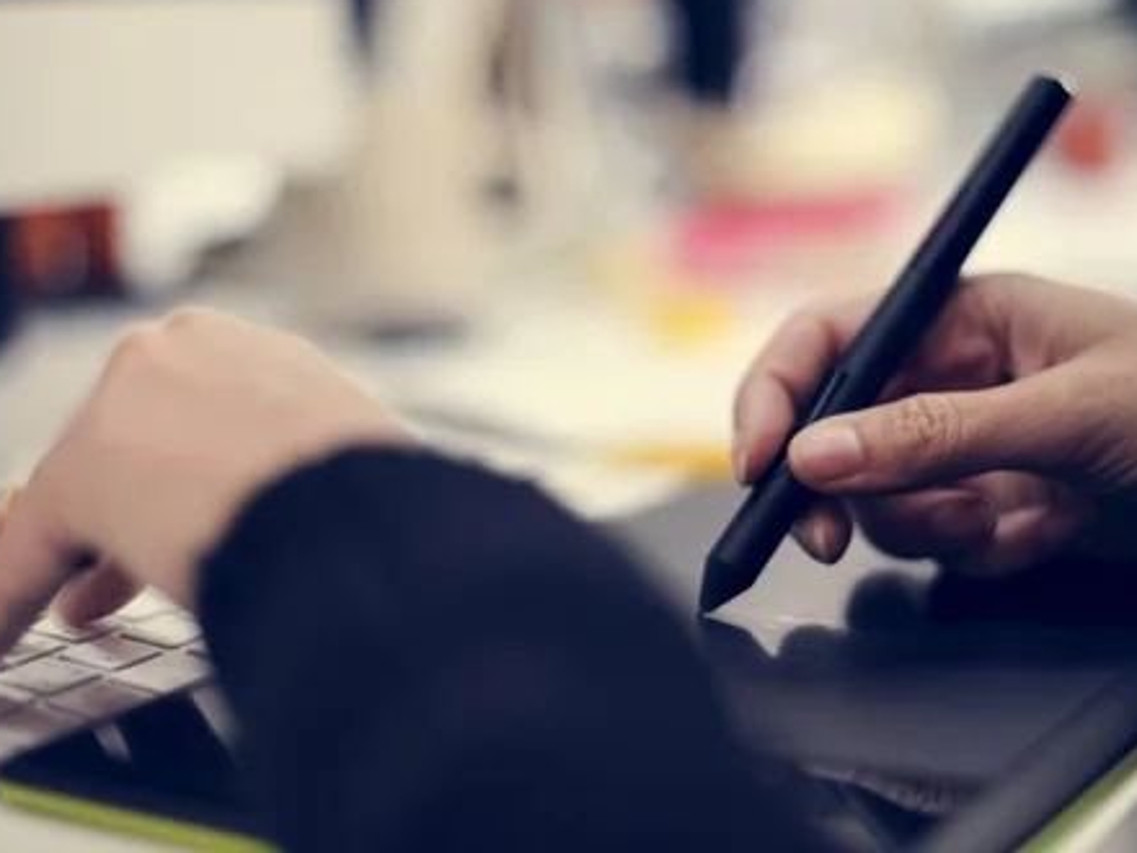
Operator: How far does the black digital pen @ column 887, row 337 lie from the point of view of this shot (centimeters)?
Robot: 62.9 centimeters.
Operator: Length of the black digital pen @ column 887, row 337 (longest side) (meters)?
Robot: 0.138 meters.
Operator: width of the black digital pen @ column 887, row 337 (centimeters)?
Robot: 1.1 centimeters.
